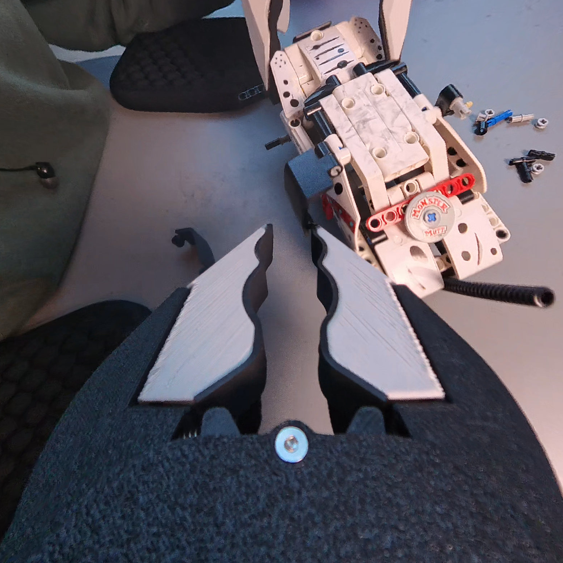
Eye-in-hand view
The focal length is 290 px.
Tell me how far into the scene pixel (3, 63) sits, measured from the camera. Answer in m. 0.218 m
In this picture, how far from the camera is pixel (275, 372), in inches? 7.9 in
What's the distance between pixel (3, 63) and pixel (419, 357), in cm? 33.9 cm
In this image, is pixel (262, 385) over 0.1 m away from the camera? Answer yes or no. no
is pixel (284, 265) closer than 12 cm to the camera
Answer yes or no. no
